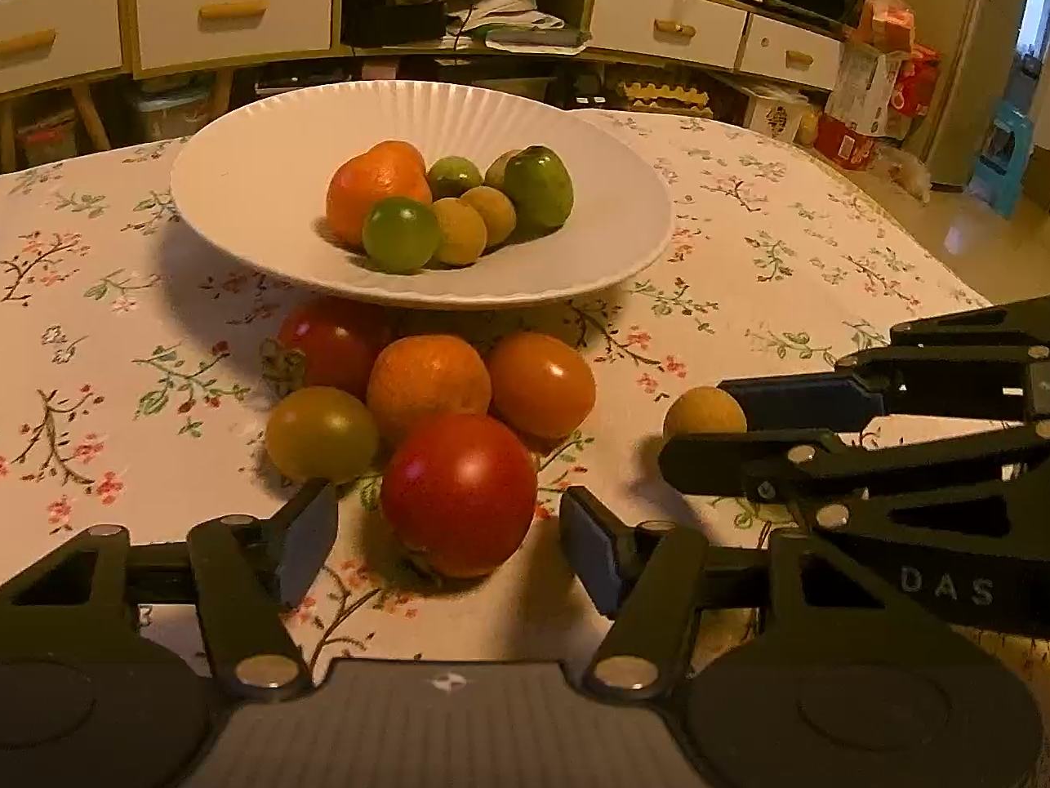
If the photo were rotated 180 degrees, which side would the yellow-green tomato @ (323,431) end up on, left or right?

right

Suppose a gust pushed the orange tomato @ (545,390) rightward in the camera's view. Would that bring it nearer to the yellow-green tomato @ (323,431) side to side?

no

